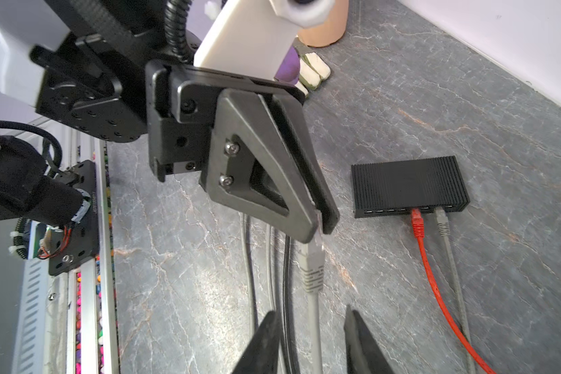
**For a loop over y counting up from 0 in top-left-origin pixel coordinates, which is reached first, the plug seen at 311,260 or the switch seen at 410,183?**
The switch.

**Printing this photo line by line beginning at the top, would the plug seen at 311,260 start printing earlier than the switch seen at 410,183?**
No.

**If depth keying removed only the more distant of the plug seen at 311,260 and the switch seen at 410,183, would the switch seen at 410,183 stay in the picture?**
No.

**If the lens is focused on the plug seen at 311,260, should I tell the photographer to turn the focus farther or nearer to sharpen the switch seen at 410,183?**
Farther.

**In a 1x2 grid whose cells are indexed by increasing x, which cell contains the switch seen at 410,183, column 1 or column 0?**
Column 1.

**After a horizontal mirror of the image, is the plug seen at 311,260 found to the left or right of the switch seen at 410,183?**
Right.

